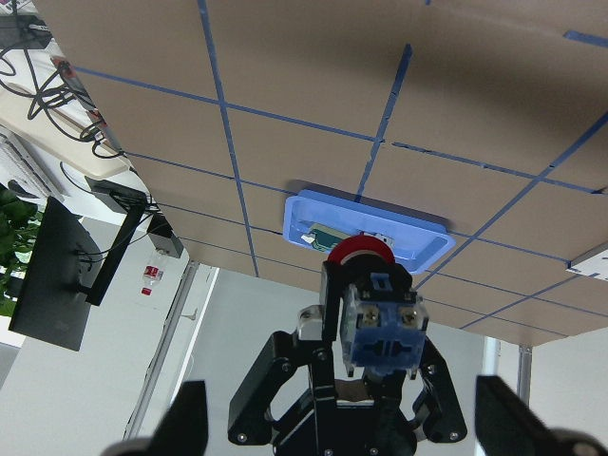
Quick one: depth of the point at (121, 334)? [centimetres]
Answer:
Around 234.6 cm.
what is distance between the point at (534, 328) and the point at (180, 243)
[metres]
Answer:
Best guess: 1.147 m.
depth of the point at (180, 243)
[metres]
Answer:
About 1.491 m.
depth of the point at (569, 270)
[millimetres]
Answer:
867 mm from the camera.
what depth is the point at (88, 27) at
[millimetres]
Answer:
Maybe 571 mm.
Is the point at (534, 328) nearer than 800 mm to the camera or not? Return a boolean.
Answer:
false
